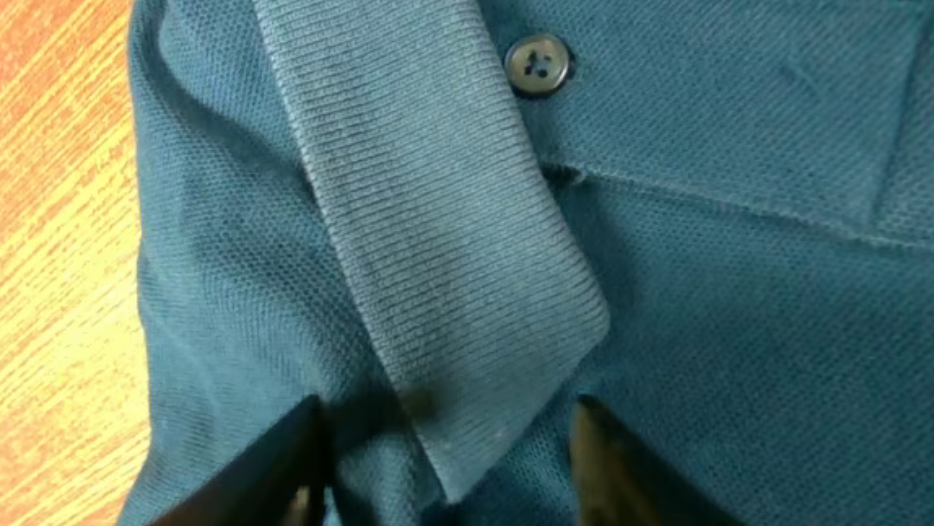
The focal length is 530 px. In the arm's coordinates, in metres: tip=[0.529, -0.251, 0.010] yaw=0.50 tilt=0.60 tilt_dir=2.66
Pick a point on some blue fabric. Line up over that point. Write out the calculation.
Blue fabric: pixel (755, 126)
Going straight down, the gripper lands at: (450, 420)
Error right in the picture: about 0.051 m
Error up in the picture: about 0.051 m
Picture right, in the arm's axes = (cos(yaw), sin(yaw)) = (cos(0.50), sin(0.50)) = (0.878, 0.479)
Picture up, in the arm's axes = (-sin(yaw), cos(yaw)) = (-0.479, 0.878)
Move = error right * picture right + error up * picture up = 0.051 * (0.878, 0.479) + 0.051 * (-0.479, 0.878) = (0.020, 0.069) m
Goal = tip + move = (0.529, -0.251) + (0.020, 0.069) = (0.549, -0.182) m
Distance to move = sqrt(0.020^2 + 0.069^2) = 0.072 m
Lined up to begin with (within 0.02 m)? 0.072 >= 0.02, so no
